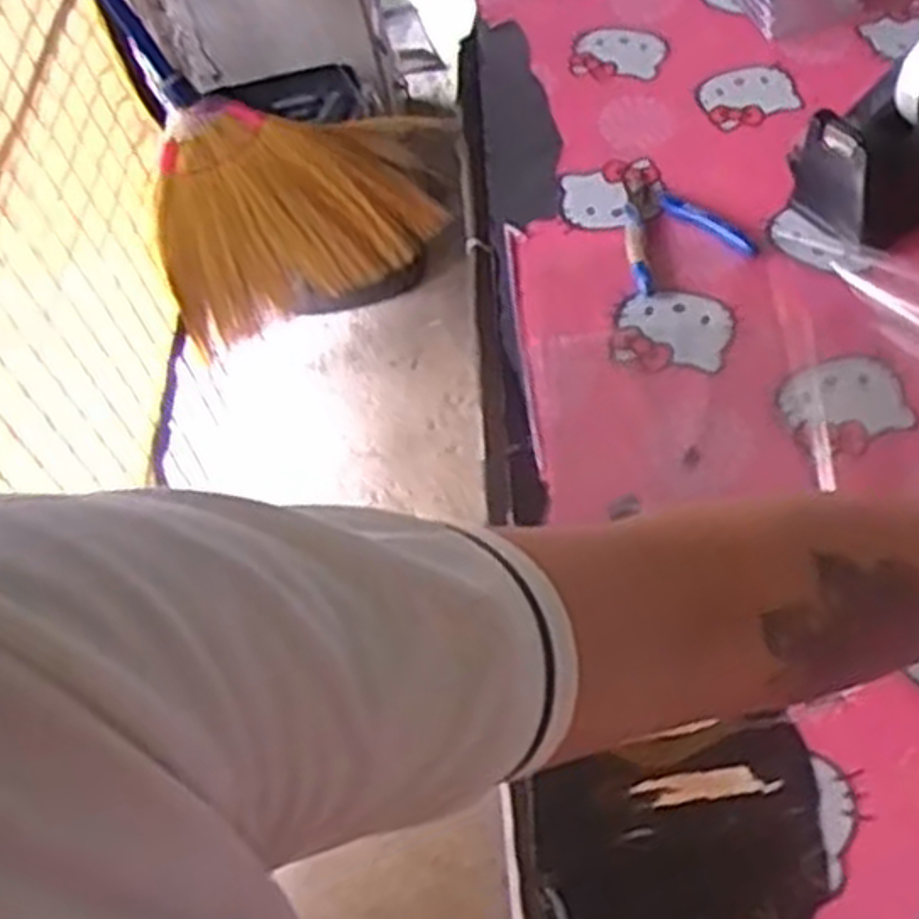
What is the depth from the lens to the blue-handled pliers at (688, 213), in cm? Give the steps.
Opposite edges: (624, 246), (758, 246)
Actual span across the line of sight ≈ 9.6 cm
Span in the image = 758 - 624 = 134 px
Focal length ≈ 1190 px
Depth = focal length * actual span / span in the image = 1190 * 9.6 / 134 = 85.3 cm
